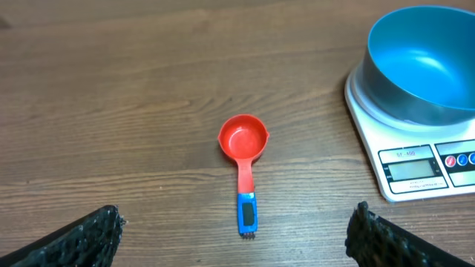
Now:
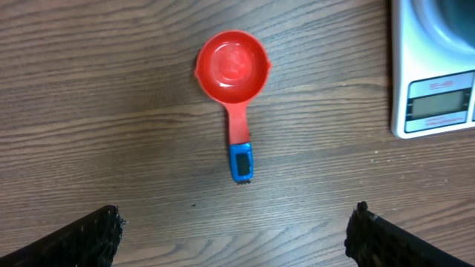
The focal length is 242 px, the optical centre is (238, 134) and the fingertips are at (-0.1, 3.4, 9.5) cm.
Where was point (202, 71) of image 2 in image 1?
[222, 137]
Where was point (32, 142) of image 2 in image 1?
[90, 188]
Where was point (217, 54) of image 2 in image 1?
[235, 135]
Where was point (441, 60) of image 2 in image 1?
[397, 136]
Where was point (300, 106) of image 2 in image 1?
[296, 173]
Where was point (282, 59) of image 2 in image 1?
[280, 141]
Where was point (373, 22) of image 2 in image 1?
[341, 121]
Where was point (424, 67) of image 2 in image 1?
[385, 140]
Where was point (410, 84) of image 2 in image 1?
[379, 152]
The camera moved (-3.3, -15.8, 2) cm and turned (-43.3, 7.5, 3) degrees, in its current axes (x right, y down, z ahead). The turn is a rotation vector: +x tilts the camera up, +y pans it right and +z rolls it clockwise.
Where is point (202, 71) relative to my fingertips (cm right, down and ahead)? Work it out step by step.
Match in image 1: (222, 137)
Lens distortion: small
Without the rotation = (222, 137) rotated by (43.3, -7.5, -3) degrees = (170, -89)
Parallax in y = -89 − 71 = -160 px
Pixels from centre = -89 − 134 = -223 px
Depth = (focal length × move down − pixels from centre × move ahead) / parallax = (242 × (-15.8) − (-223) × 2) / (-160) = (-3823.6 − (-446)) / (-160) = -3377.6 / (-160) = 21.1 cm
Right of the camera = (x − centre x) × depth / focal length = (202 − 238) × 21.1 / 242 = -3.1 cm
Down from the camera = (y − centre y) × depth / focal length = (71 − 134) × 21.1 / 242 = -5.5 cm
Offset = (right, down, depth) − fingertips = (-3.1, -5.5, 21.1) − (-0.1, 3.4, 9.5) = (-3.0, -8.9, 11.6) cm
If I closed now, would that point be between the fingertips? no
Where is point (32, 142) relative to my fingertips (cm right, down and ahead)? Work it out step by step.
Match in image 1: (90, 188)
Lens distortion: small
Without the rotation = (90, 188) rotated by (43.3, -7.5, -3) degrees = (17, -3)
Parallax in y = -3 − 142 = -145 px
Pixels from centre = -3 − 134 = -137 px
Depth = (focal length × move down − pixels from centre × move ahead) / parallax = (242 × (-15.8) − (-137) × 2) / (-145) = (-3823.6 − (-274)) / (-145) = -3549.6 / (-145) = 24.5 cm
Right of the camera ≈ -21.2 cm
Down from the camera ≈ 0.8 cm
Offset = (right, down, depth) − fingertips = (-21.2, 0.8, 24.5) − (-0.1, 3.4, 9.5) = (-21.1, -2.6, 15.0) cm
If I closed now, would that point be between the fingertips? no
